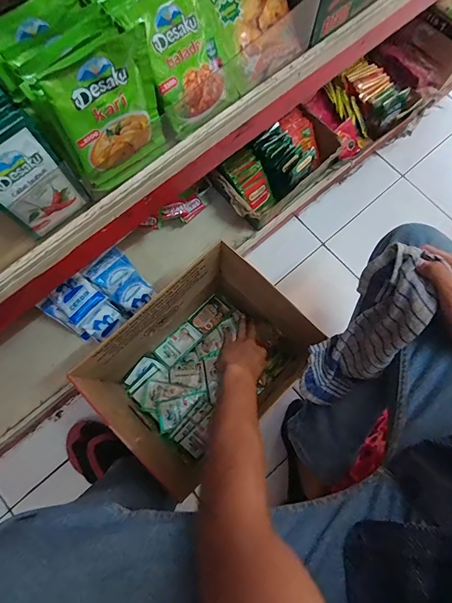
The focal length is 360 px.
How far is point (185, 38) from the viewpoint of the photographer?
0.33 m

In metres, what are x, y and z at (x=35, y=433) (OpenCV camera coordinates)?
(-0.420, 0.291, 0.783)

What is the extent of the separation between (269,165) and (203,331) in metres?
0.39

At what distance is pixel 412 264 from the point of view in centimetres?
42.3

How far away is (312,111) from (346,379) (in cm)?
62.0

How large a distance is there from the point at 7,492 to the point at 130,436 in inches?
16.55

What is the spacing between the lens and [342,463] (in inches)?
22.87

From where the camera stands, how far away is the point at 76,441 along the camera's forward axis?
72.7 centimetres

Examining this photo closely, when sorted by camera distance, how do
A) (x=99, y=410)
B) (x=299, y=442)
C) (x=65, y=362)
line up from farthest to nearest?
1. (x=65, y=362)
2. (x=299, y=442)
3. (x=99, y=410)

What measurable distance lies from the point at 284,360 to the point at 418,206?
21.37 inches

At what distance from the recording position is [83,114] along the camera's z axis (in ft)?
0.91

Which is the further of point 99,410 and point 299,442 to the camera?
point 299,442

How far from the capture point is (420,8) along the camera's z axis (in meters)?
0.52

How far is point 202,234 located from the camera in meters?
0.82

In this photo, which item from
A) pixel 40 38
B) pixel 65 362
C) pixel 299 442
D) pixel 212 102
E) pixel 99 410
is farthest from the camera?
pixel 65 362

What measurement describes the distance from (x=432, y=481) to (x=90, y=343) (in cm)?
64.1

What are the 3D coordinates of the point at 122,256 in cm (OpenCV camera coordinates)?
(-20.5, -9.0, 70.9)

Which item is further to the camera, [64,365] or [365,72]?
[365,72]

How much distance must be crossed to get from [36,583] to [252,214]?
65.2 centimetres

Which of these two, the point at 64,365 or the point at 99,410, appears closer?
the point at 99,410

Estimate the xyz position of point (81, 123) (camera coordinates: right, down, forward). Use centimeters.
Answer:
(-11.4, -14.1, 28.1)

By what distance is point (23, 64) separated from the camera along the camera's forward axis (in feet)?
0.89

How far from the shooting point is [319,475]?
58.9 centimetres
